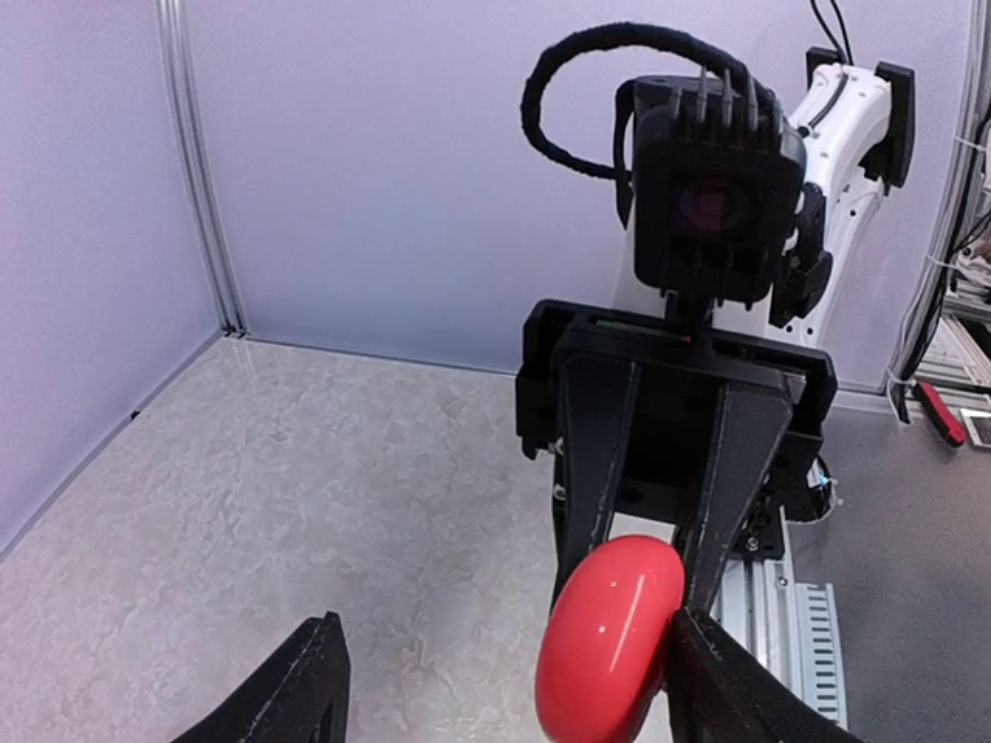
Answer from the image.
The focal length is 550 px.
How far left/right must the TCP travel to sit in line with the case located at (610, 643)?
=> 1.8 centimetres right
